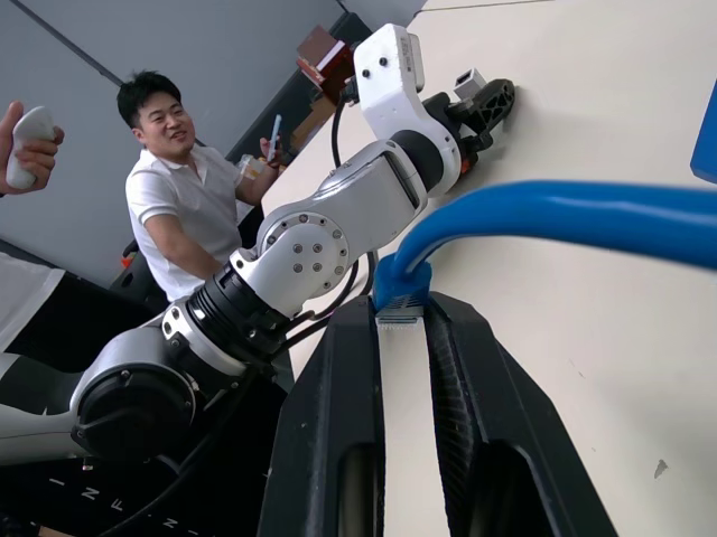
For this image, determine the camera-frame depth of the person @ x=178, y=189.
42.1 in

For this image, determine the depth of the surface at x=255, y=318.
10.5 in

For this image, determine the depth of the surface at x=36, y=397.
10.7 in

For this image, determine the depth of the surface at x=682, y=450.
6.4 in

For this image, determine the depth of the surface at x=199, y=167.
44.9 in

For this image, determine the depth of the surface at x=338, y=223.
10.4 in

